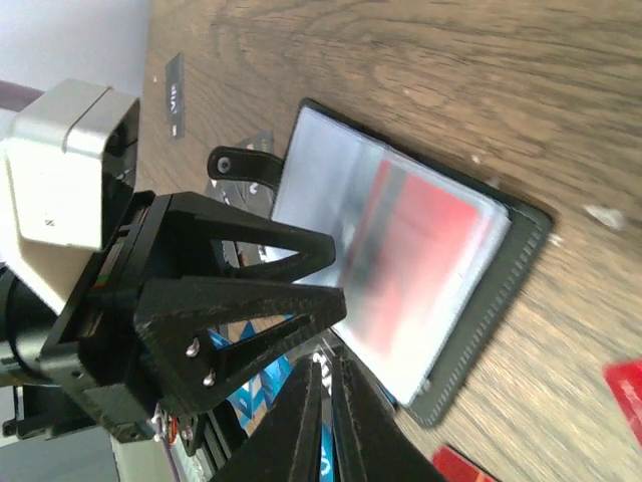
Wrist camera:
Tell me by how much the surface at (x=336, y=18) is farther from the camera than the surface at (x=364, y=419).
Around 14.2 centimetres
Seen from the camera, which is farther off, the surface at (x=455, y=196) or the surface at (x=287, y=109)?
The surface at (x=287, y=109)
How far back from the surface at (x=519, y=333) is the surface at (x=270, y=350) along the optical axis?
Around 2.7 centimetres
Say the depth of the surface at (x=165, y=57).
Around 43.7 centimetres
